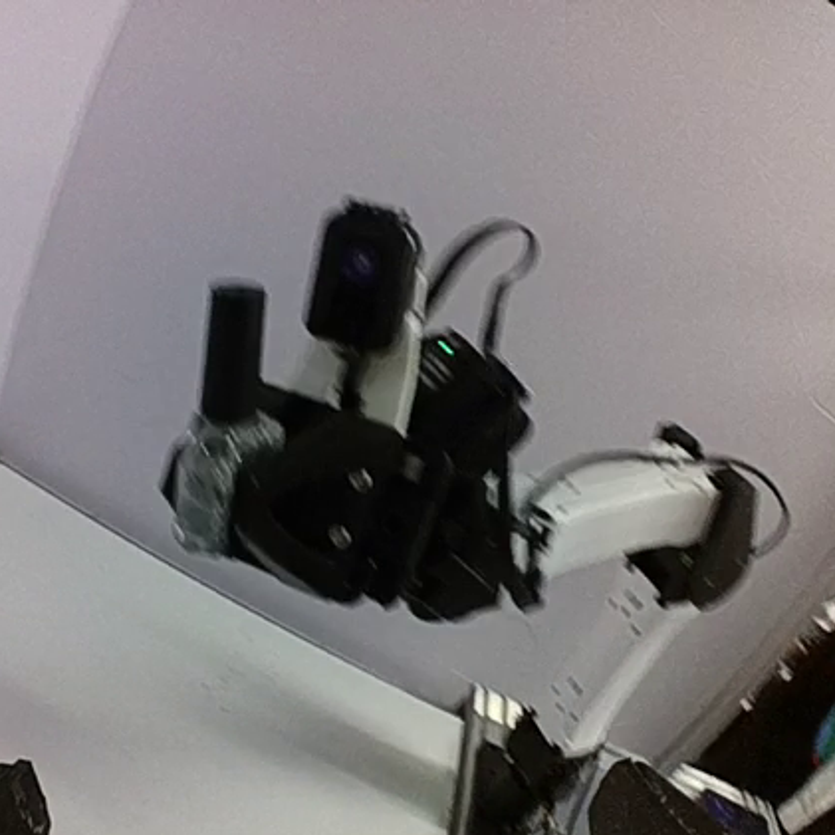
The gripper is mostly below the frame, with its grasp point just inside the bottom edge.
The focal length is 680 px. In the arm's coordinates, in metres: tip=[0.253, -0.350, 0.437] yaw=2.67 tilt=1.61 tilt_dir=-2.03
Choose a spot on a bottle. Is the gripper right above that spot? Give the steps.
Bottle: at (227, 435)
Going straight down, the gripper lands: below the picture
Gap right in the picture: about -0.034 m
Gap up in the picture: about 0.093 m
Picture right, in the arm's axes = (cos(yaw), sin(yaw)) = (cos(2.67), sin(2.67)) = (-0.891, 0.454)
Picture up, in the arm's axes = (-sin(yaw), cos(yaw)) = (-0.454, -0.891)
Move = gap right * picture right + gap up * picture up = -0.034 * (-0.891, 0.454) + 0.093 * (-0.454, -0.891) = (-0.012, -0.098) m
Target = tip + move = (0.253, -0.350) + (-0.012, -0.098) = (0.241, -0.448) m
Distance to move = sqrt((-0.012)^2 + (-0.098)^2) = 0.099 m
Lined up (within 0.02 m)? 0.099 >= 0.02, so no
